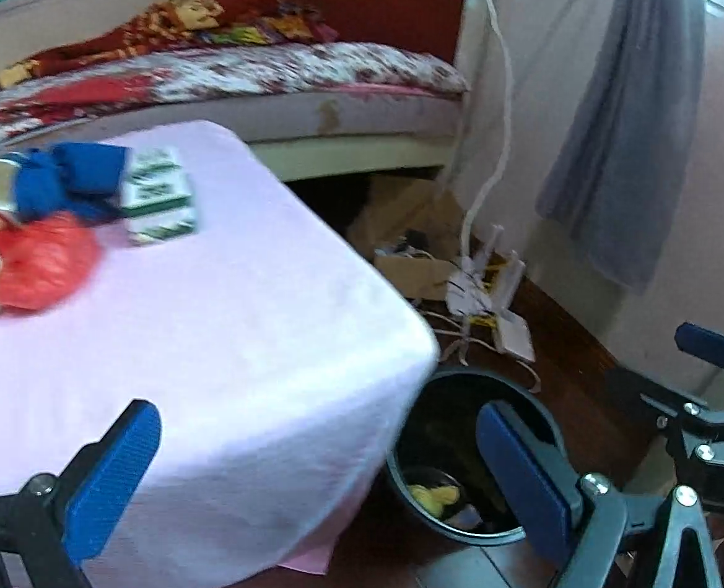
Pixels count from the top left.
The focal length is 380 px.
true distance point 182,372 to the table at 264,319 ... 6.1 cm.
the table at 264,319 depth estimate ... 22.6 cm.
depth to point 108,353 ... 18.5 cm.
